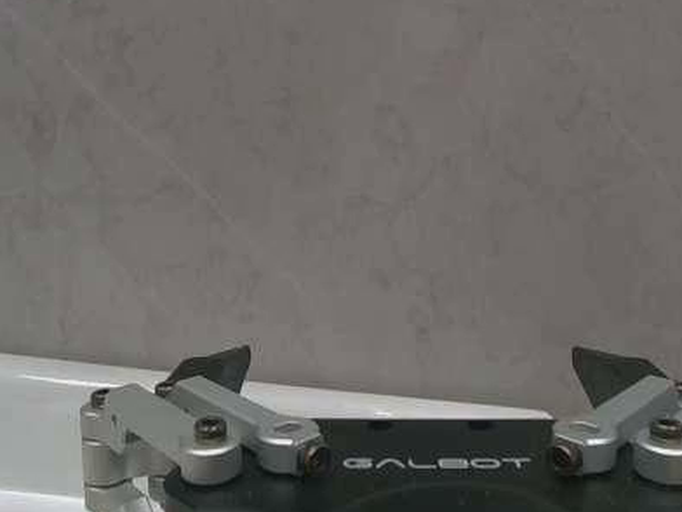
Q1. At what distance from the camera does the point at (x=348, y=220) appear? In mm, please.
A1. 385 mm

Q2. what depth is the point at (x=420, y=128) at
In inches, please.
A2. 14.6 in

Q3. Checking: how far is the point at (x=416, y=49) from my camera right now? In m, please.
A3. 0.360 m

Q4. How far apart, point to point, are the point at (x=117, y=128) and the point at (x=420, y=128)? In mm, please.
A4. 166 mm

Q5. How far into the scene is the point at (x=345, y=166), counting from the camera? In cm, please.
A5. 37.8 cm

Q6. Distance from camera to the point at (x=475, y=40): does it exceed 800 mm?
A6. no

